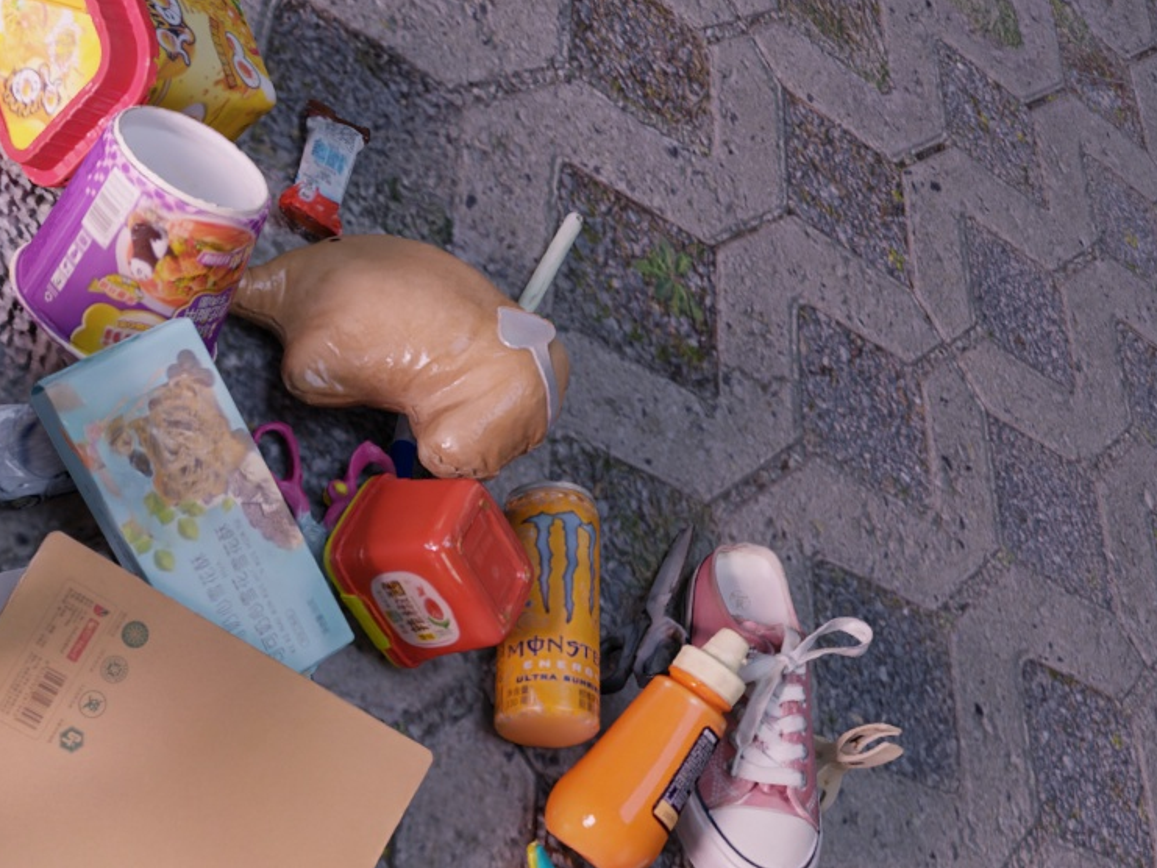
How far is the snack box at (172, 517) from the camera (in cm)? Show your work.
Edge pixels: (126, 339), (303, 673)
Actual span ≈ 17.5 cm
Apparent span = √((303 − 126)² + (673 − 339)²) = 378 px
Focal length ≈ 1430 px
Distance from the camera = focal length × actual span ÷ apparent span = 1430 × 17.5 ÷ 378 = 66.2 cm
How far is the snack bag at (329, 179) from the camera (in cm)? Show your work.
Edge pixels: (342, 118), (305, 239)
Actual span ≈ 7.6 cm
Apparent span = √((342 − 305)² + (239 − 118)²) = 127 px
Distance from the camera = focal length × actual span ÷ apparent span = 1430 × 7.6 ÷ 127 = 85.6 cm
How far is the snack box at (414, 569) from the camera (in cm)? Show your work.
Edge pixels: (325, 569), (532, 570)
Actual span ≈ 10.8 cm
Apparent span = √((532 − 325)² + (570 − 569)²) = 207 px
Distance from the camera = focal length × actual span ÷ apparent span = 1430 × 10.8 ÷ 207 = 74.6 cm
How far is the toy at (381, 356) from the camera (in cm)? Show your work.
Edge pixels: (248, 268), (546, 435)
Actual span ≈ 19.0 cm
Apparent span = √((546 − 248)² + (435 − 268)²) = 342 px
Distance from the camera = focal length × actual span ÷ apparent span = 1430 × 19.0 ÷ 342 = 79.4 cm
